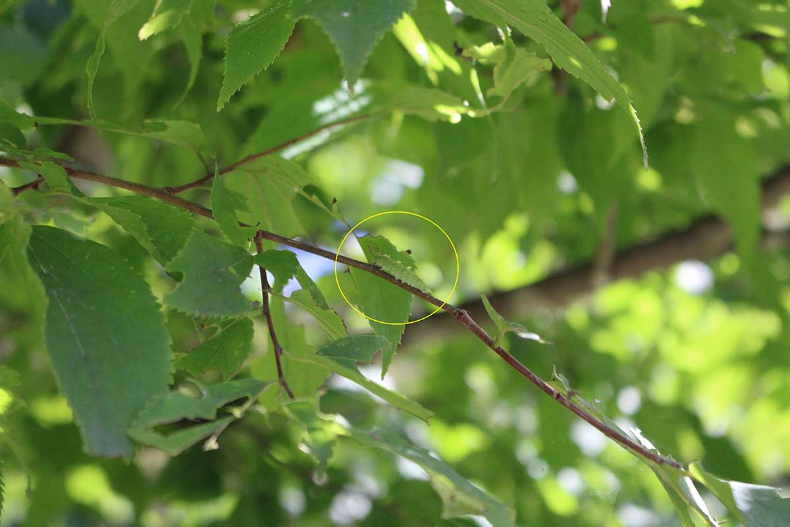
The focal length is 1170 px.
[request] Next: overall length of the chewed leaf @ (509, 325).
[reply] 1.1 inches
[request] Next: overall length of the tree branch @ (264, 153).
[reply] 3.2 inches
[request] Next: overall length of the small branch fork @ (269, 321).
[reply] 2.2 inches
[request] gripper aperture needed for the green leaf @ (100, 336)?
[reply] 1.4 inches
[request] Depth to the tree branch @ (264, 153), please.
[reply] 17.4 inches
